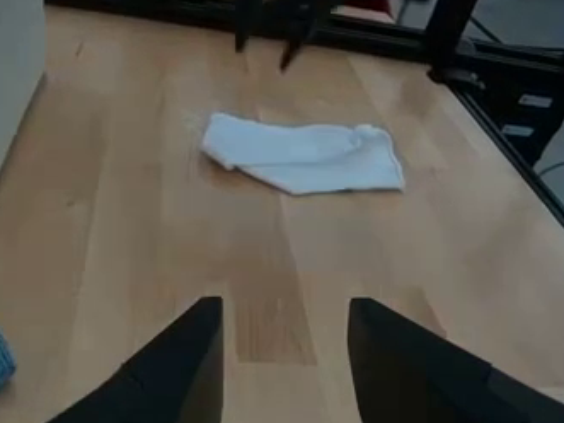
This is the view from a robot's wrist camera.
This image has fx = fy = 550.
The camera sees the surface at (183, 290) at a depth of 32 centimeters.
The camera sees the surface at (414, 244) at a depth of 41 centimeters.
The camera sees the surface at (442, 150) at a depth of 55 centimeters.
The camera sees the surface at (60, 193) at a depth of 36 centimeters.
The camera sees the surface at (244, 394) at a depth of 27 centimeters.
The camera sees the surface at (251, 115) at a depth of 51 centimeters.
